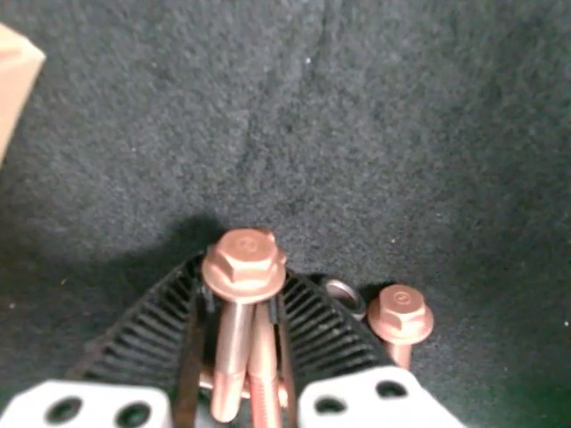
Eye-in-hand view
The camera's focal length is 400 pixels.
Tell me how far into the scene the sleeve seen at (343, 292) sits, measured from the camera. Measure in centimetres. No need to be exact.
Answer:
About 13 cm from the camera.
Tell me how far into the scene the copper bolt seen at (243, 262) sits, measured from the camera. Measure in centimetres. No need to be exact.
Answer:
About 10 cm from the camera.
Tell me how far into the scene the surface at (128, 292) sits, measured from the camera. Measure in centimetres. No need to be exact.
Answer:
About 12 cm from the camera.
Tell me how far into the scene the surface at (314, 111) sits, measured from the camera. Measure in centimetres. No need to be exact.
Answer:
About 10 cm from the camera.
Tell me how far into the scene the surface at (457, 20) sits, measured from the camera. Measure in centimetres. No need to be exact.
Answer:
About 9 cm from the camera.
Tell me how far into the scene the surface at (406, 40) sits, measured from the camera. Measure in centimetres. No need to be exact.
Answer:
About 10 cm from the camera.
